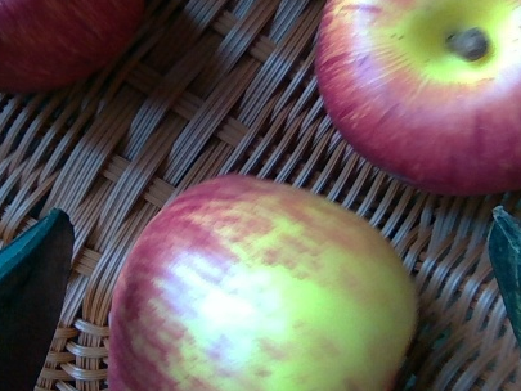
Distance from the claw tips to the red apple at pixel 477,49 is estimated at 2 inches.
